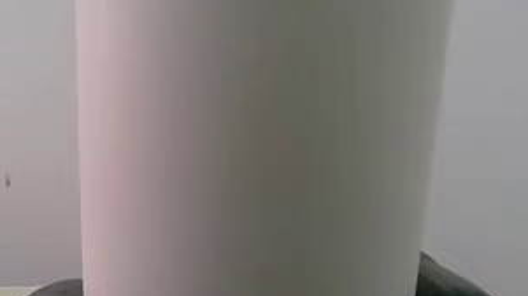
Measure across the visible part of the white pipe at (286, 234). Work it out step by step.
Physical size ~ 3.2 cm
Edge pixels: (83, 234), (420, 234)
Size in pixels = 420 - 83 = 337 px
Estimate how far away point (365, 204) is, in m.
0.061
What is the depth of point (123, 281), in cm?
6.5
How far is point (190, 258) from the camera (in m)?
0.061
